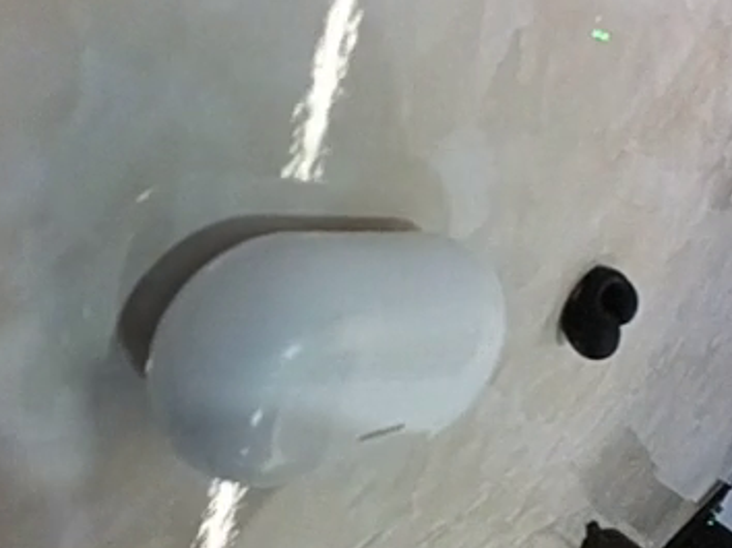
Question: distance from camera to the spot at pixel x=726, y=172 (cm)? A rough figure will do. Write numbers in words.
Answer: Twenty-five centimetres

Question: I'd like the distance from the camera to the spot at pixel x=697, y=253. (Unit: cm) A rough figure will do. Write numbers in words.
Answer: Twenty-six centimetres

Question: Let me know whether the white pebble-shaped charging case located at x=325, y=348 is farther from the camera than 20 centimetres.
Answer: No

